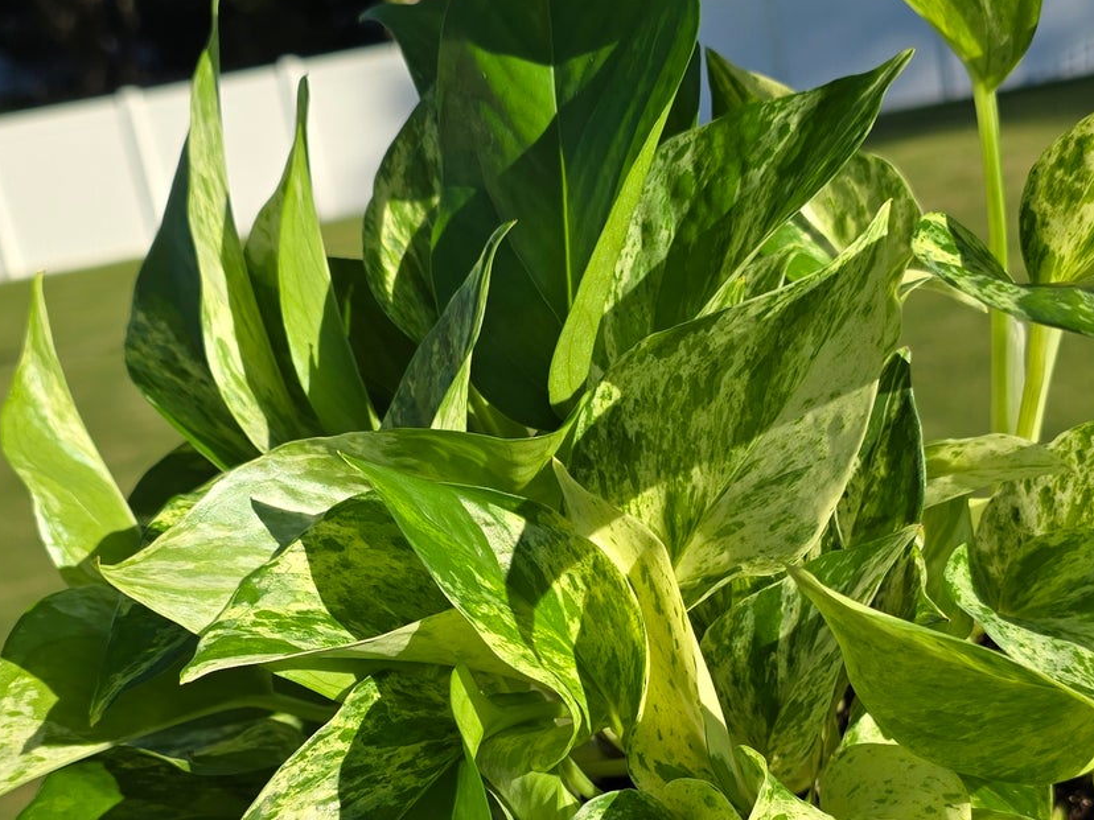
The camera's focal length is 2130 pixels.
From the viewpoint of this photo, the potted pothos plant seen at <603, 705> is 42.3 cm away.
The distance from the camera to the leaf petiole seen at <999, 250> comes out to 48.4 cm.
